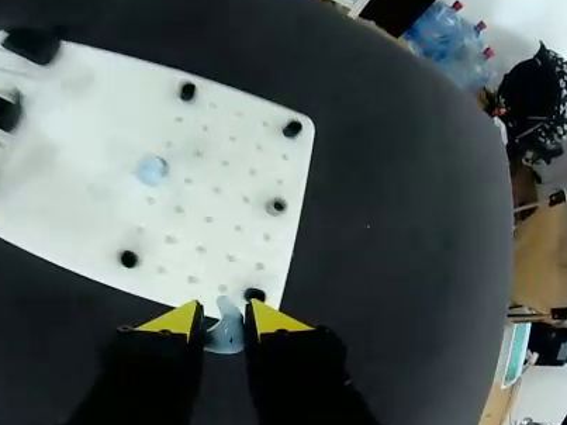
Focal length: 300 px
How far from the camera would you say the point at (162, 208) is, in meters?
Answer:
About 0.173 m.
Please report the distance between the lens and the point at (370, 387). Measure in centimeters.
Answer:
About 21.4 cm.
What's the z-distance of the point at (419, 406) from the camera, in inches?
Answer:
About 9.1 in.
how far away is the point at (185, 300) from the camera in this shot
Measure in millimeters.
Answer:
About 170 mm.
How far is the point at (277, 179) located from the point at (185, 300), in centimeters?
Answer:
About 10.2 cm.
